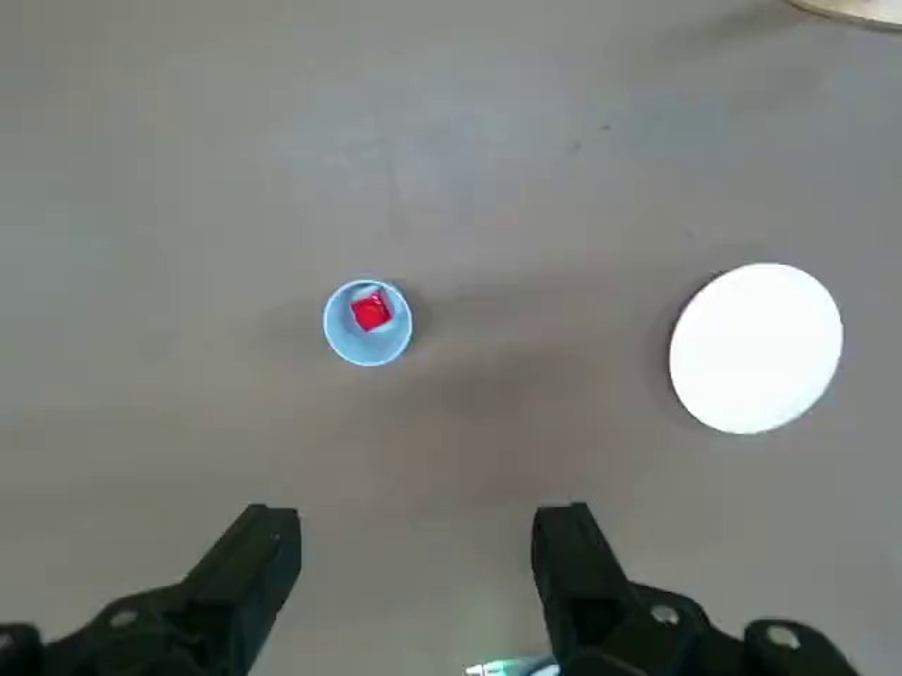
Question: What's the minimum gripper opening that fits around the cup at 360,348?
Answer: ~8.1 centimetres

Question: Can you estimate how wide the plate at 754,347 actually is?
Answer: ~18.6 centimetres

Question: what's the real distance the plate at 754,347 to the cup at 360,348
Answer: ~41.1 centimetres

